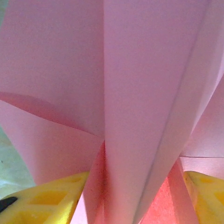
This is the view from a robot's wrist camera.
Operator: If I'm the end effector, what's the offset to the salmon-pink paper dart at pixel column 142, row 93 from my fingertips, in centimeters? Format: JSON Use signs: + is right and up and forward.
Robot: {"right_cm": 0.1, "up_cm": 3.9, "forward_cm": 0.9}
